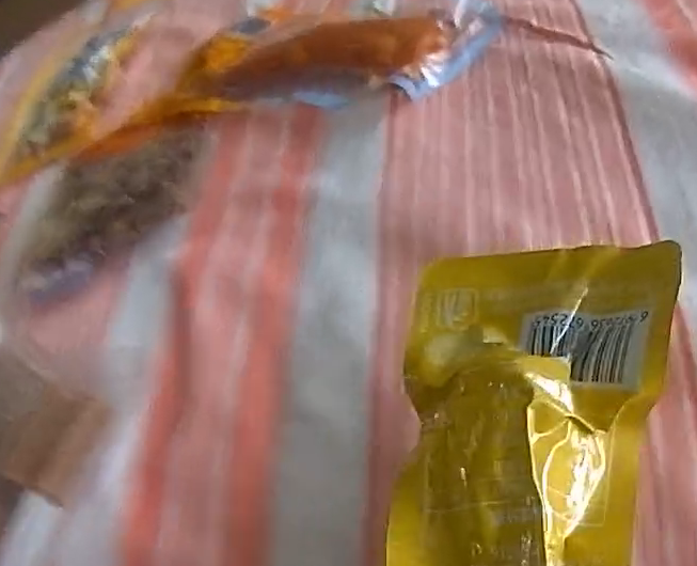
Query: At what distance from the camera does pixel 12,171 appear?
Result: 35.1 cm
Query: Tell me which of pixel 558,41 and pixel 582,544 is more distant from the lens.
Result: pixel 558,41
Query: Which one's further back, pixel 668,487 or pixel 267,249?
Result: pixel 267,249
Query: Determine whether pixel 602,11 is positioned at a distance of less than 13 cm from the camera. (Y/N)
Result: N
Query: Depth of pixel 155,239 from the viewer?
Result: 25.0 cm
